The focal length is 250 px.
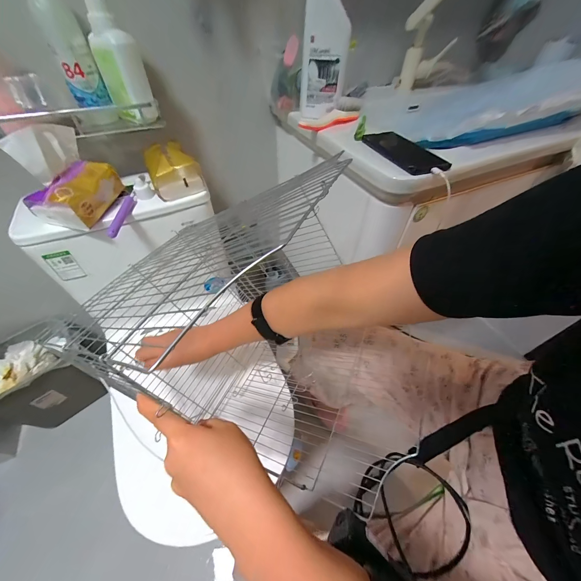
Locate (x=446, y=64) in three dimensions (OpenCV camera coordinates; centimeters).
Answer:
(50.1, -72.5, 81.3)

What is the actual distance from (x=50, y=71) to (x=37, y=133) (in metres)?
0.14

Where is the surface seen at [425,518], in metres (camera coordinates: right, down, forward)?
(0.200, 0.338, 0.375)

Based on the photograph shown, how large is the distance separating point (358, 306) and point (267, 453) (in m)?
0.40

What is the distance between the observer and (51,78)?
450 mm

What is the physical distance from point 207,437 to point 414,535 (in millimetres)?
368

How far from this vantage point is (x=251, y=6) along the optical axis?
58.7cm

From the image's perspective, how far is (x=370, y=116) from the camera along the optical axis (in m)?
0.76

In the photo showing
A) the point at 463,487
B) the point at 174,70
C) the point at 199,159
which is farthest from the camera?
the point at 199,159

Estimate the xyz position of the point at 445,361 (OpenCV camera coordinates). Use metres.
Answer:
(0.289, 0.132, 0.471)

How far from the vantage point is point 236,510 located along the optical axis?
0.594 feet

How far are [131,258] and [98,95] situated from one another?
0.33m

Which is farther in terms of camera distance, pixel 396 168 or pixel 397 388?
pixel 397 388

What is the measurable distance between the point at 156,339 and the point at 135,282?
16.3 centimetres

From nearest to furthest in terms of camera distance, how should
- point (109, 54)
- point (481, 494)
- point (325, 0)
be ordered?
point (481, 494)
point (109, 54)
point (325, 0)

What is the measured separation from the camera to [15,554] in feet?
2.44

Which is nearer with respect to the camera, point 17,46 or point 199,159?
point 17,46

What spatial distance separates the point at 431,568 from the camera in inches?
12.64

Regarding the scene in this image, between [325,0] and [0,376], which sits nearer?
[325,0]

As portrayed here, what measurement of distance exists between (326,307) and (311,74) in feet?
1.67

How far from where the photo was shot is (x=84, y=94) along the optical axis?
0.47m

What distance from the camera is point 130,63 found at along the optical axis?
44.6cm

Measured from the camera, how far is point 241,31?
1.939 feet
